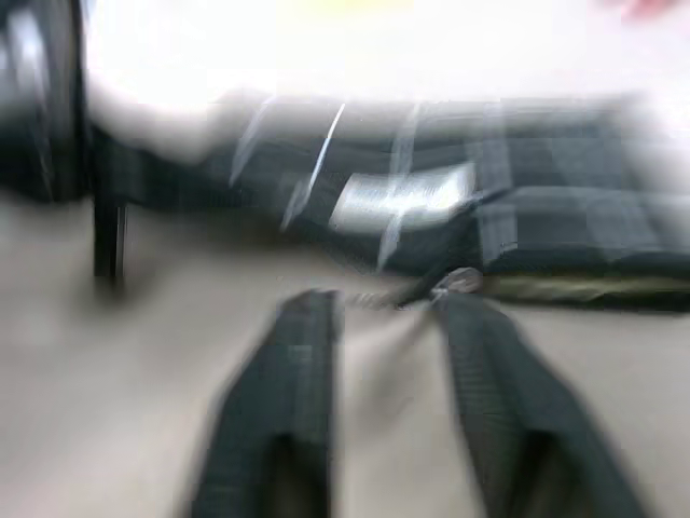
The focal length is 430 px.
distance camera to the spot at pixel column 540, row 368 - 7 centimetres.
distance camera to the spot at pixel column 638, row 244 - 14 centimetres.
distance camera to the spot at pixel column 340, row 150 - 20 centimetres.
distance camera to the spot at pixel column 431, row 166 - 18 centimetres.
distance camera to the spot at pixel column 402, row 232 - 16 centimetres.
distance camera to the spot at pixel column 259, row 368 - 7 centimetres.
